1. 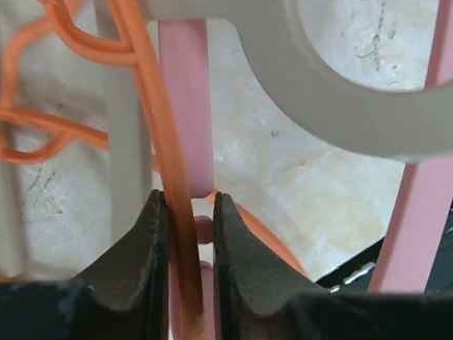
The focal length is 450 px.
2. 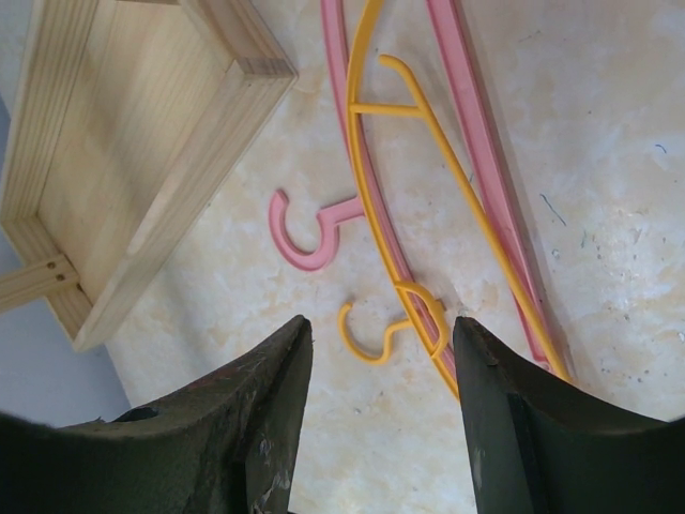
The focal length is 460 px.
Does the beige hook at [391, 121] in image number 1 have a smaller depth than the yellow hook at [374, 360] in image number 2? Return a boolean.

True

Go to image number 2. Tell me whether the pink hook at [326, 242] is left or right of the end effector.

Left

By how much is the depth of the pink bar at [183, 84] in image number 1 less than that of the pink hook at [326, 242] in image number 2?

24.6 cm

